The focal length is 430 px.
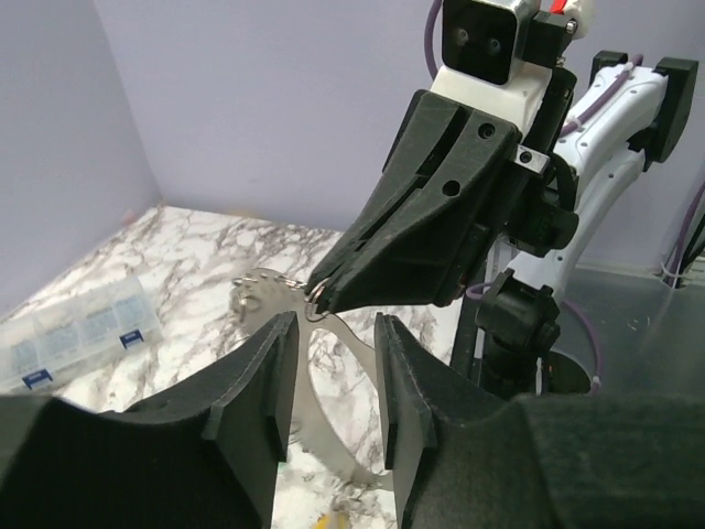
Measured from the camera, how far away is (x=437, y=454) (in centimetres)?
4.9

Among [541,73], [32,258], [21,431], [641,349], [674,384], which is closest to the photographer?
[21,431]

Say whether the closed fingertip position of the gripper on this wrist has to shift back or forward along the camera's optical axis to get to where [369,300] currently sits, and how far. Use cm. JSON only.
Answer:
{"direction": "forward", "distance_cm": 5.2}

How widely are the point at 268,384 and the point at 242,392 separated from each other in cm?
1.9

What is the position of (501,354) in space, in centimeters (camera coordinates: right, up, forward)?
(17.9, -10.4, 53.0)

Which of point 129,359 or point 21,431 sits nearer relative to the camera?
point 21,431

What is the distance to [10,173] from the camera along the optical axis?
0.682 meters

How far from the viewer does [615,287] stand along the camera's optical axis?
2.307ft

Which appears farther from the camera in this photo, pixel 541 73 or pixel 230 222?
pixel 230 222

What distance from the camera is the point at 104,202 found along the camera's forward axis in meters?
0.863

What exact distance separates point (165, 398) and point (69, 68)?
89.6 cm

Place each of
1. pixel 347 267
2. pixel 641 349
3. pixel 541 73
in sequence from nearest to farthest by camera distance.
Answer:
pixel 347 267 < pixel 541 73 < pixel 641 349

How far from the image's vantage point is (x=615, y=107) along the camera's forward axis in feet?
1.318

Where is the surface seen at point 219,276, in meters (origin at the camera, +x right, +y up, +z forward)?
(-0.242, -0.011, 0.766)

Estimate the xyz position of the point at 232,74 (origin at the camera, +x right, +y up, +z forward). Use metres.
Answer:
(-0.225, 0.356, 0.782)

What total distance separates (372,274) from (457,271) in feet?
0.202

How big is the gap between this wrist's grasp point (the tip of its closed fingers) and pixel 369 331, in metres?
0.503

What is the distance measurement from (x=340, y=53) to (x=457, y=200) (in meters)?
0.603

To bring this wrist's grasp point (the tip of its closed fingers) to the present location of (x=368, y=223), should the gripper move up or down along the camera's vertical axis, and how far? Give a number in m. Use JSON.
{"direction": "up", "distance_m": 0.040}

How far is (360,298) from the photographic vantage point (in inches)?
7.63

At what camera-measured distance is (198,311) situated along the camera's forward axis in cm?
69.3

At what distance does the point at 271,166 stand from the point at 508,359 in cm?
58.7

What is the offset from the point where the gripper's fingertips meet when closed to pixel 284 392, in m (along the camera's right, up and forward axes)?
(-0.013, -0.015, -0.031)

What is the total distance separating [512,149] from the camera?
8.31 inches

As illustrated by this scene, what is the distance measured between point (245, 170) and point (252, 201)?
0.231ft

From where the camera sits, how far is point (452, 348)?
0.615 metres

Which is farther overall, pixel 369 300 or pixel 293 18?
pixel 293 18
